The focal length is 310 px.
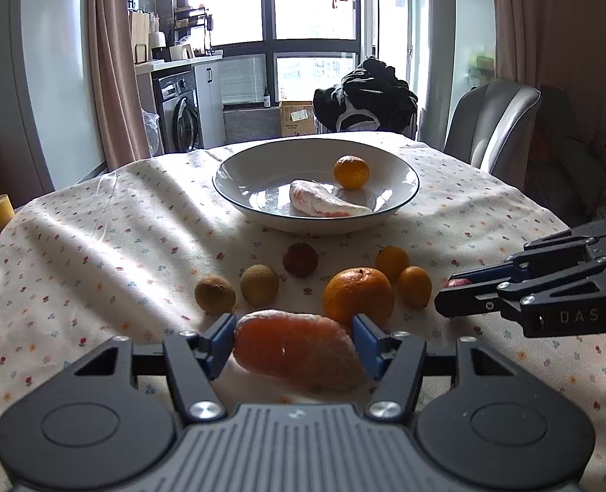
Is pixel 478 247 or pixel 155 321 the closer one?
pixel 155 321

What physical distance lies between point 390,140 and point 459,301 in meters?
0.42

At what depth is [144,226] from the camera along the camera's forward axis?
289mm

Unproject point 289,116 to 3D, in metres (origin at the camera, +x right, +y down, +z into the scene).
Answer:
(-0.106, -1.050, 2.327)

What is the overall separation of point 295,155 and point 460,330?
284mm

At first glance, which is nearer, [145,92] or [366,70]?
[366,70]

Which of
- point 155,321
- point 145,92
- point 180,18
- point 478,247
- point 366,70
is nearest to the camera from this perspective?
point 155,321

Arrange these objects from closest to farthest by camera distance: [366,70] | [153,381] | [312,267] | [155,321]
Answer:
1. [153,381]
2. [155,321]
3. [312,267]
4. [366,70]

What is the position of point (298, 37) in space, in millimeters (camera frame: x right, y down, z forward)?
(-32, -1861, 2281)

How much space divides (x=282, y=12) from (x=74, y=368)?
2947 millimetres

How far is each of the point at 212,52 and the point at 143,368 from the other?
2.91 metres

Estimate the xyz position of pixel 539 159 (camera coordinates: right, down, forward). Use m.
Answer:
(1.129, -0.409, 1.093)

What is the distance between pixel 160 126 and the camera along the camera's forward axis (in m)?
1.44

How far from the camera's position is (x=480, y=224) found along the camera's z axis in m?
0.29

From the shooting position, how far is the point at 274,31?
88.15 inches

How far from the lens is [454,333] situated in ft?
0.60

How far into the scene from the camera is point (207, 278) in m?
0.19

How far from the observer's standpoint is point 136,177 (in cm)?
41.1

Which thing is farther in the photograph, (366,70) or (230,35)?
(230,35)

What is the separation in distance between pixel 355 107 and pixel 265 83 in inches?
69.50

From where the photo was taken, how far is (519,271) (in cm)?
16.3

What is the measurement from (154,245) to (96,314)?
0.09 metres

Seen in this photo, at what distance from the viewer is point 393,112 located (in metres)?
1.13
